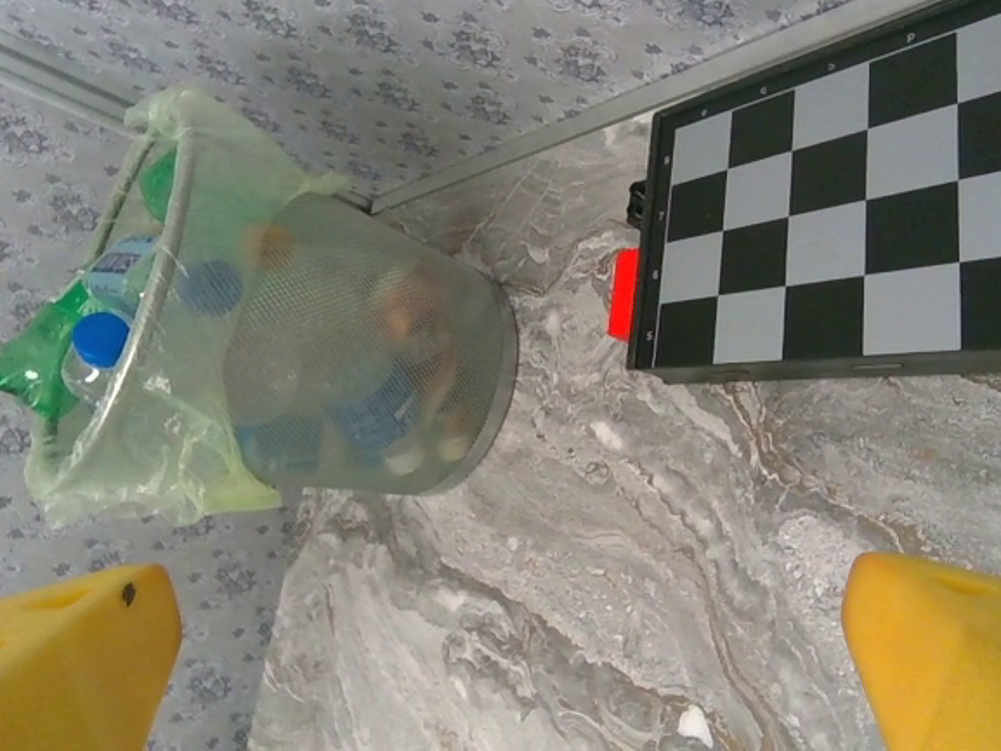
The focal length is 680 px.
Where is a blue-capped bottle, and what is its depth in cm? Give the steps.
Position in the image: (99, 344)
Endpoints: (73, 395), (110, 312)
Size in pixels = sqrt((110 - 73)**2 + (395 - 312)**2) = 91 px
Actual size ~ 5.8 cm
Distance from the camera = focal length * actual size / size in pixels = 680 * 5.8 / 91 = 43.3 cm
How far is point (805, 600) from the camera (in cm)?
34.2
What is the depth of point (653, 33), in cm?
50.0
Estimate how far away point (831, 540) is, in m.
0.34
